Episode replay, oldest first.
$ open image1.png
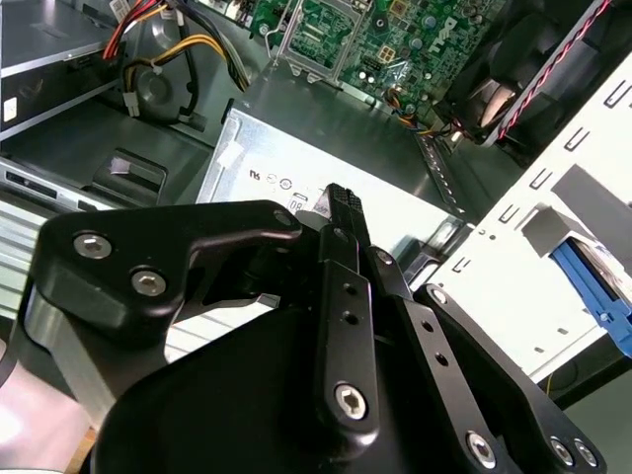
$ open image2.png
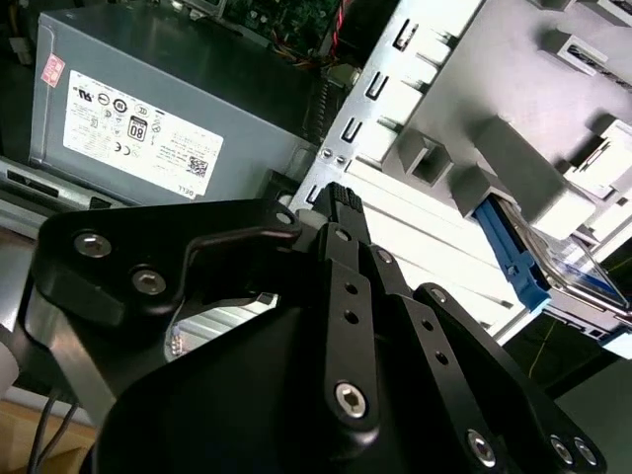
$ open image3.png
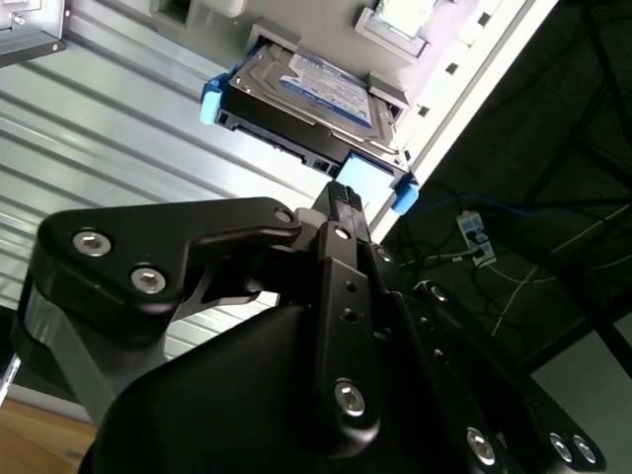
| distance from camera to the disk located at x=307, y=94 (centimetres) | 22 |
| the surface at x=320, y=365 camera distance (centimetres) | 7 |
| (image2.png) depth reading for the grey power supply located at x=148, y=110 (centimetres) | 19 |
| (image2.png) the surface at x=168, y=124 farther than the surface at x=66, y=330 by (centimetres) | 13 |
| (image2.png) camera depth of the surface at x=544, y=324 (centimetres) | 154 |
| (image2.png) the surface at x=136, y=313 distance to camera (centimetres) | 7 |
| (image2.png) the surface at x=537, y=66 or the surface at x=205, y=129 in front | surface at x=205, y=129 |
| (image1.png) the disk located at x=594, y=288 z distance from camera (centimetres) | 31 |
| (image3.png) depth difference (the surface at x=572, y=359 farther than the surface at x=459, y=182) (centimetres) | 28 |
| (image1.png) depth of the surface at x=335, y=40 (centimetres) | 29 |
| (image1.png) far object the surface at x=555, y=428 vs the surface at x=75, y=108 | surface at x=75, y=108 |
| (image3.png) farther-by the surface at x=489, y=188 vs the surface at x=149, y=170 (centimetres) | 87 |
